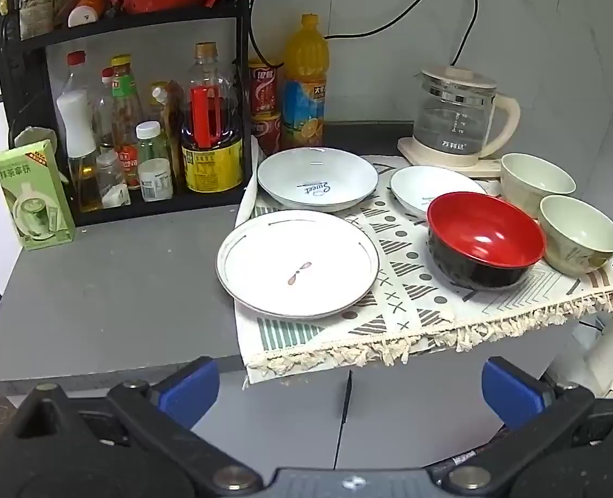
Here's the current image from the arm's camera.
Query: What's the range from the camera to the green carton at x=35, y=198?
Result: Maybe 49.7 cm.
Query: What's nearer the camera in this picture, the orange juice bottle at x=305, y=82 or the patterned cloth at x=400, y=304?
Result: The closer one is the patterned cloth.
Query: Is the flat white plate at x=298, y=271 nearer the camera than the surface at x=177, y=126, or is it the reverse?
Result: The flat white plate at x=298, y=271 is in front.
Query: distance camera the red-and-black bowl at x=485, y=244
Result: 53.4 cm or so.
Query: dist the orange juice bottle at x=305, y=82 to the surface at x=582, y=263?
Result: Roughly 54.1 cm in a straight line.
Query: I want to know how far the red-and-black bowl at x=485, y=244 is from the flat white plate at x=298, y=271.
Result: Around 26.7 cm.
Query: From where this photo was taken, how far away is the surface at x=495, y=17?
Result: It's 71.9 cm away.
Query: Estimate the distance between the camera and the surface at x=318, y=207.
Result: It's about 58.9 cm away.
